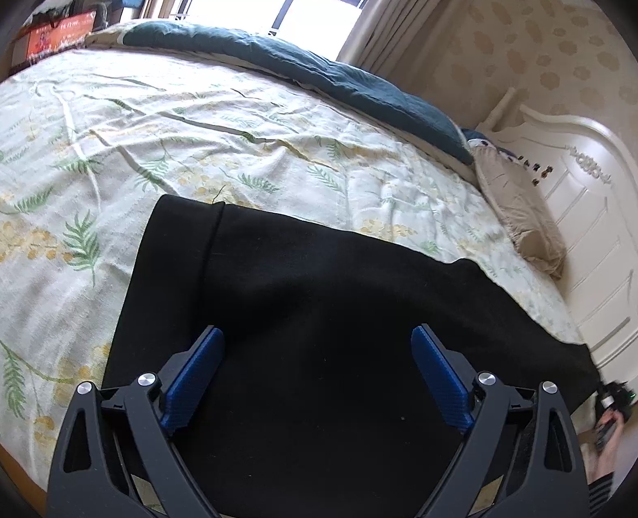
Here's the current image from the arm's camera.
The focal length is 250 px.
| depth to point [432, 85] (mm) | 1200 |
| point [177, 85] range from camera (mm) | 295 |
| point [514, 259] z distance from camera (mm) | 460 |
